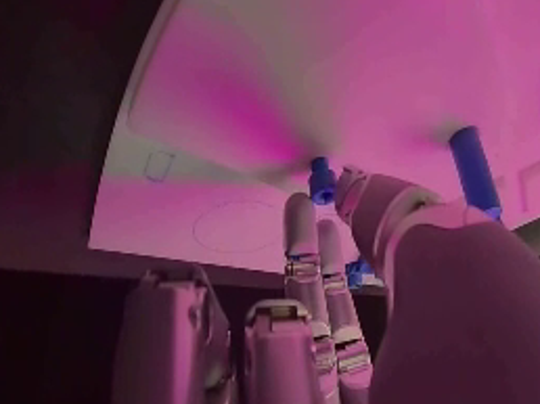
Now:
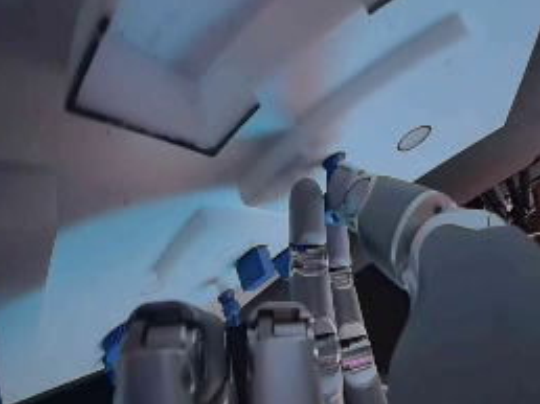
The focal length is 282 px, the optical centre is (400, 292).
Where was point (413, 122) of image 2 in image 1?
out of view
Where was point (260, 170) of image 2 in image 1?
out of view
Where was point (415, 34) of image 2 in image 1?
out of view
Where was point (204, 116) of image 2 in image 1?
out of view
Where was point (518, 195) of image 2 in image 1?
out of view
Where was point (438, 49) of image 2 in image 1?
out of view
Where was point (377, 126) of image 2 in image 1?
out of view
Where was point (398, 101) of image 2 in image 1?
out of view
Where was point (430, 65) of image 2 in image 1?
out of view
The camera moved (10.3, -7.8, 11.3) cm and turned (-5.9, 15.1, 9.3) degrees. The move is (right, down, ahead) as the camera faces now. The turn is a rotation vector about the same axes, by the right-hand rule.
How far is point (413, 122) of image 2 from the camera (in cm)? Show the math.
Match in image 1: out of view, so can't triangulate
Depth ≈ 13.6 cm
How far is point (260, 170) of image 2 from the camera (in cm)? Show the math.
Match in image 1: out of view, so can't triangulate
Depth ≈ 10.7 cm
